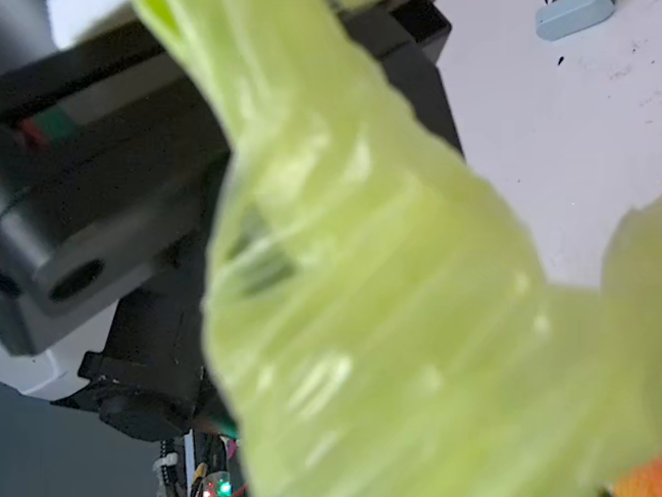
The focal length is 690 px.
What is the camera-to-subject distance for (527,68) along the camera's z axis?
51.0 centimetres

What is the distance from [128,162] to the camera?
0.347 ft

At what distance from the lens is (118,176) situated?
105 millimetres

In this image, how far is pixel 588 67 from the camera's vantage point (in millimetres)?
469

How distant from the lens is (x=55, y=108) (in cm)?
10.6

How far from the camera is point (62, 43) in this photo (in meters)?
0.114

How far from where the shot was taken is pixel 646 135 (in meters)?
0.414

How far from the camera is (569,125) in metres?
0.463
